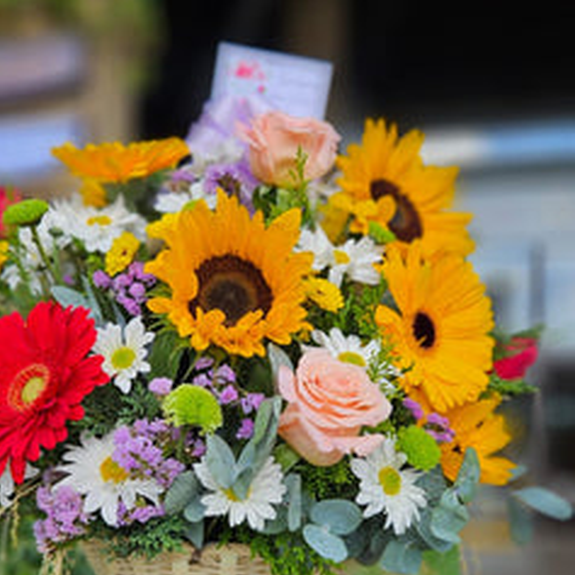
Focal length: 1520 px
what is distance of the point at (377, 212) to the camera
Around 40.0 inches.
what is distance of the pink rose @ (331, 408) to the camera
Around 35.0 inches.
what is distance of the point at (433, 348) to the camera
Around 38.7 inches.
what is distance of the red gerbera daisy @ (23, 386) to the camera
Around 35.5 inches.
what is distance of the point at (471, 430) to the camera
Around 39.3 inches.
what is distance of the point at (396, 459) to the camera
Around 36.6 inches.
